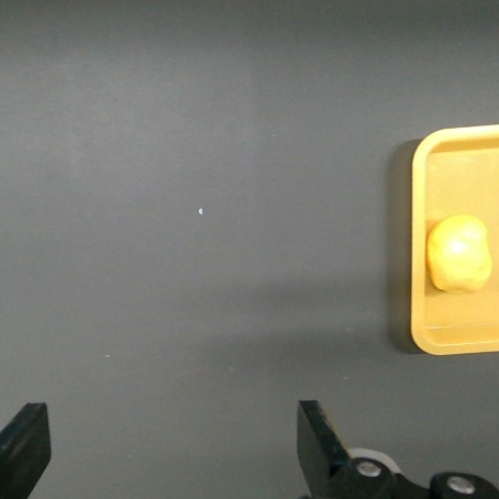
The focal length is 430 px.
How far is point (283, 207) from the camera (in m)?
0.506
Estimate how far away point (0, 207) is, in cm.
51.0
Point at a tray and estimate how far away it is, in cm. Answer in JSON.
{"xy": [461, 342], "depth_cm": 50.3}
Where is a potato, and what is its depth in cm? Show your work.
Location: (457, 254)
Edge pixels: (459, 214), (459, 292)
Span in the image = 292 - 214 = 78 px
True span ≈ 8.8 cm
Depth = focal length × true span / span in the image = 430 × 8.8 / 78 = 48.5 cm
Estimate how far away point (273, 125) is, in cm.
49.1
